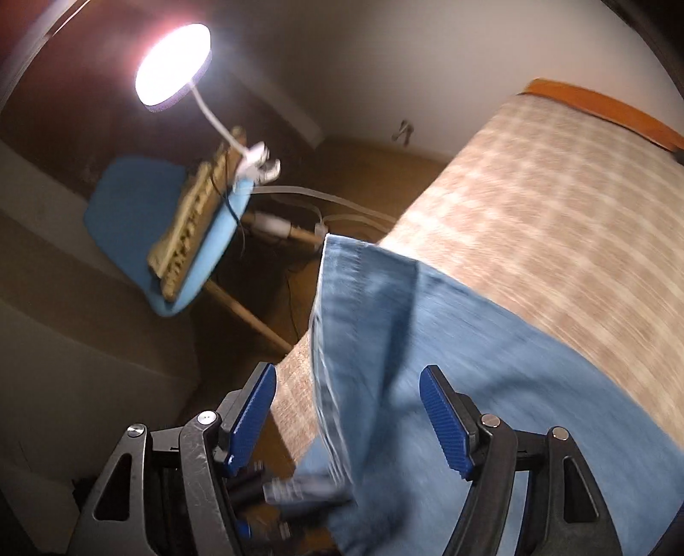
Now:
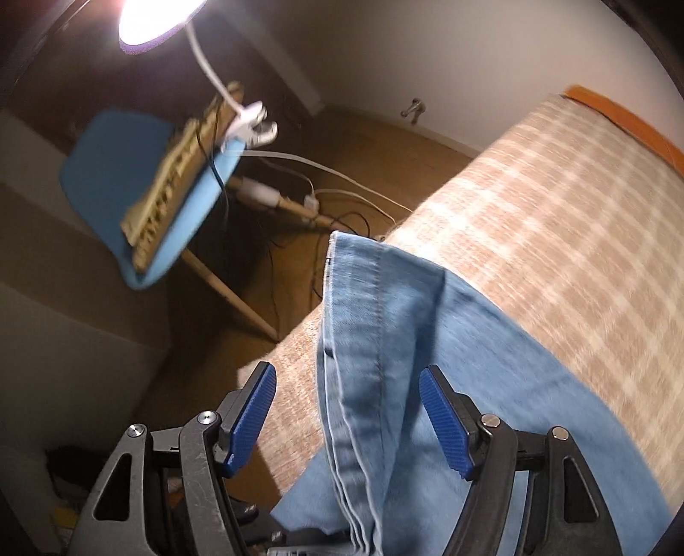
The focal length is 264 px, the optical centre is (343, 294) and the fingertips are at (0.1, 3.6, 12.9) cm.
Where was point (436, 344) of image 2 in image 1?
[414, 320]
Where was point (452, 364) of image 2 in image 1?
[429, 334]
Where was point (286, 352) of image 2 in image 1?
[291, 360]
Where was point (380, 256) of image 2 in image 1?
[360, 251]
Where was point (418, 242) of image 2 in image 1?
[399, 245]
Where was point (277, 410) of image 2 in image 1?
[286, 413]
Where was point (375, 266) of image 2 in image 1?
[357, 257]
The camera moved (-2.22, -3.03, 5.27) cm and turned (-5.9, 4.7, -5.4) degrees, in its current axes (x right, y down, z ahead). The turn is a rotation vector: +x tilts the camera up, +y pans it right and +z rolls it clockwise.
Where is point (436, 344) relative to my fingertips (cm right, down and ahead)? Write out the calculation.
Same point in image 1: (414, 320)
Lens distortion: small
Corrected for the turn = (414, 320) rotated by (5.9, -4.7, 5.4) degrees = (389, 298)
Parallax in x = 389 - 436 = -47 px
Pixels from centre = 389 - 343 = 46 px
Depth = (focal length * move right - pixels from centre * move ahead) / parallax = (264 * (-2.22) - 46 * 5.27) / (-47) = (-586.08 - 242.42) / (-47) = -828.5 / (-47) = 17.6 cm
Right of the camera ~ 6.5 cm
Down from the camera ~ 3.5 cm
Offset = (right, down, depth) - fingertips = (6.5, 3.5, 17.6) - (0.1, 3.6, 12.9) = (6.4, -0.1, 4.7) cm
Is that point where the fingertips would close? no
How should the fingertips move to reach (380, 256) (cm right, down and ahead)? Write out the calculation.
Same point in image 1: (360, 251)
Lens distortion: small
Corrected for the turn = (360, 251) rotated by (5.9, -4.7, 5.4) degrees = (344, 224)
Parallax in x = 344 - 380 = -36 px
Pixels from centre = 344 - 343 = 1 px
Depth = (focal length * move right - pixels from centre * move ahead) / parallax = (264 * (-2.22) - 1 * 5.27) / (-36) = (-586.08 - 5.27) / (-36) = -591.35 / (-36) = 16.4 cm
Right of the camera = (x - centre x) * depth / focal length = (380 - 343) * 16.4 / 264 = 2.3 cm
Down from the camera = (y - centre y) * depth / focal length = (256 - 294) * 16.4 / 264 = -2.4 cm
Offset = (right, down, depth) - fingertips = (2.3, -2.4, 16.4) - (0.1, 3.6, 12.9) = (2.2, -6.0, 3.5) cm
Is that point where the fingertips would close? no
